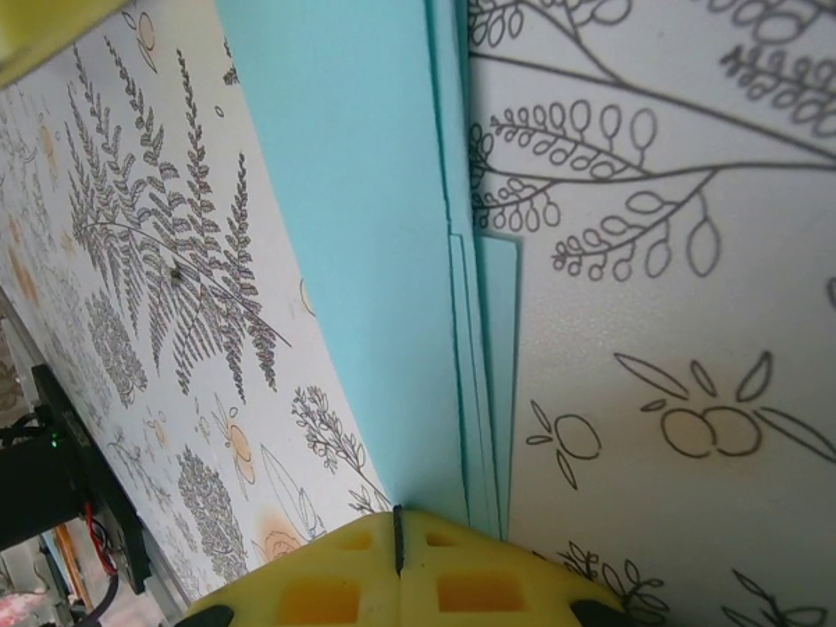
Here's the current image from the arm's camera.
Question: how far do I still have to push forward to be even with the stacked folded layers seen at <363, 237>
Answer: 0.8 cm.

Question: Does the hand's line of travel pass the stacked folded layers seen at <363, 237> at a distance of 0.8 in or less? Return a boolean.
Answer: False

